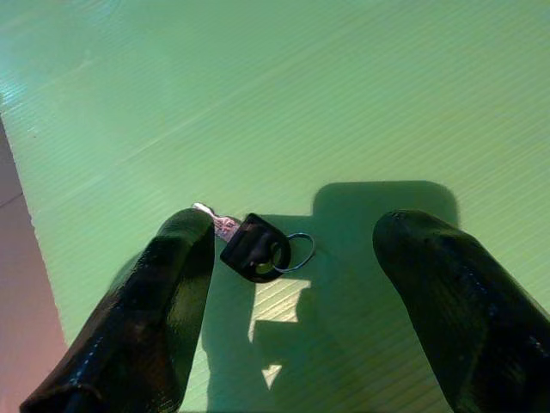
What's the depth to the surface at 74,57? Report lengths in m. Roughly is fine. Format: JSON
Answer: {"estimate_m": 0.17}
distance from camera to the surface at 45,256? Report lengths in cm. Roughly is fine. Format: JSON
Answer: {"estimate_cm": 14}
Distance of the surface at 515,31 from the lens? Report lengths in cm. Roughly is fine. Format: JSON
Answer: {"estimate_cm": 13}
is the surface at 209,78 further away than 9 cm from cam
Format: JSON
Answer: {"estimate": true}
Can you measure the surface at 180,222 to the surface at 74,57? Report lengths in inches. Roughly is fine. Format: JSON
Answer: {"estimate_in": 5}
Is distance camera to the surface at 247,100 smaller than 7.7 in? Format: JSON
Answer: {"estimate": true}
